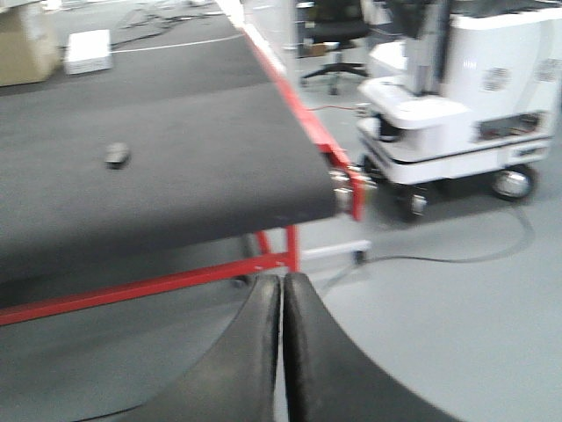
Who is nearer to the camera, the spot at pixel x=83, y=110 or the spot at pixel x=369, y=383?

the spot at pixel x=369, y=383

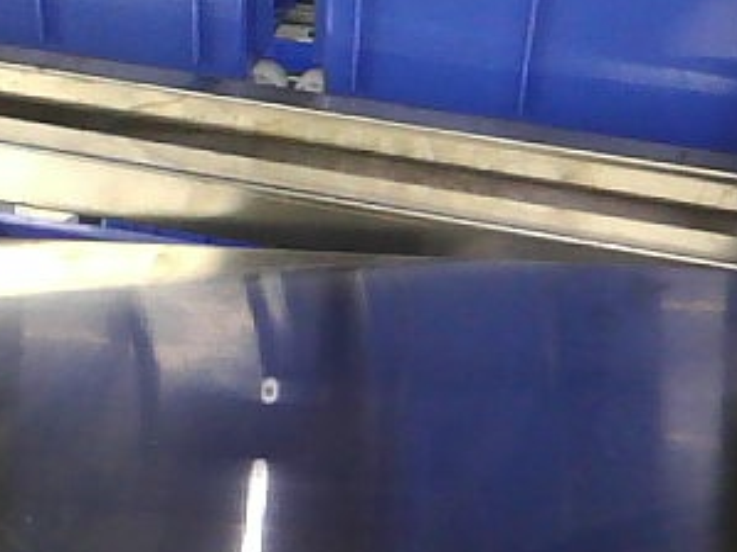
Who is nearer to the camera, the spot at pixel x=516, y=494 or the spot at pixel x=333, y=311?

the spot at pixel x=516, y=494

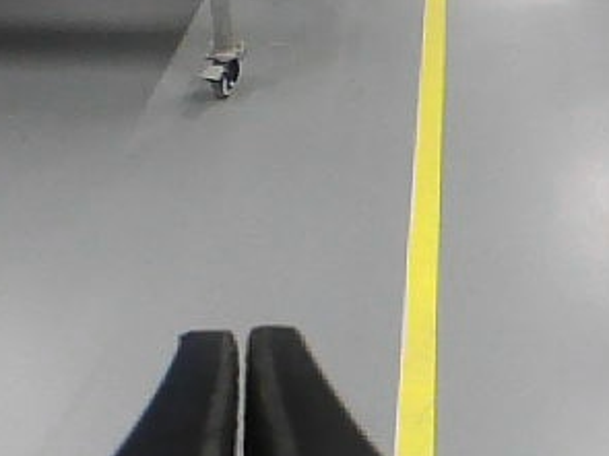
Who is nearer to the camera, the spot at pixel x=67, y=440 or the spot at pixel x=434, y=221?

the spot at pixel x=67, y=440

